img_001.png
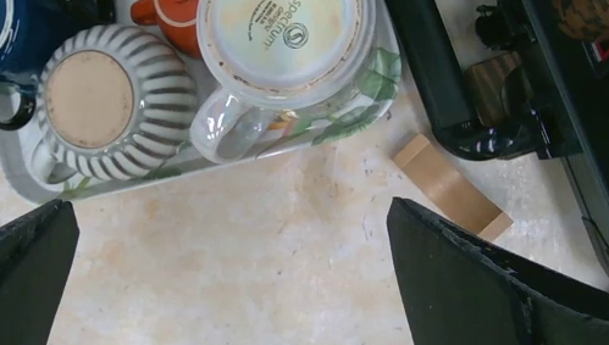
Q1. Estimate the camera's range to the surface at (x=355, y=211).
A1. 36.5 cm

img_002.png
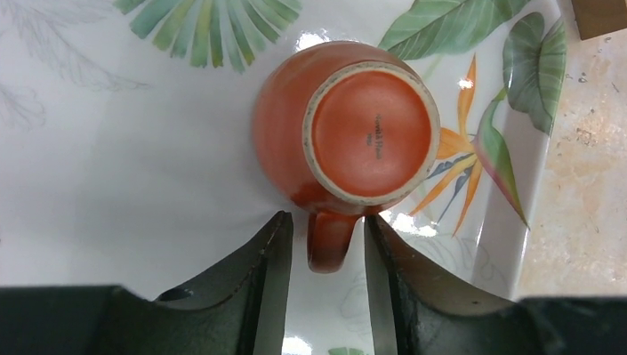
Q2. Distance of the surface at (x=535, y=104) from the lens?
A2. 15.4 cm

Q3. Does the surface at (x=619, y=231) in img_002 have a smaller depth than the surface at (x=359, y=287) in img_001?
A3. Yes

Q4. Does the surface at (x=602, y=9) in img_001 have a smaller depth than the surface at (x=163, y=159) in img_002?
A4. No

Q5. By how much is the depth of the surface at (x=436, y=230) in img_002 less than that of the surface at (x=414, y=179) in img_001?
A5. 17.7 cm

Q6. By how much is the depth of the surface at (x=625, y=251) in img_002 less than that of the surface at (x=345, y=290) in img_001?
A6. 18.4 cm

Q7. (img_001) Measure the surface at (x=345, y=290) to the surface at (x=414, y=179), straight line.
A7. 8.9 cm

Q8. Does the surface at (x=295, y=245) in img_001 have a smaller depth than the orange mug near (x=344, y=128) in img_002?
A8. No

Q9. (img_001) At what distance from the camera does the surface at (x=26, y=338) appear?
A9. 11.1 cm

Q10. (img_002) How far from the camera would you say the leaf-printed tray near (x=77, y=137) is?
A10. 14.4 cm

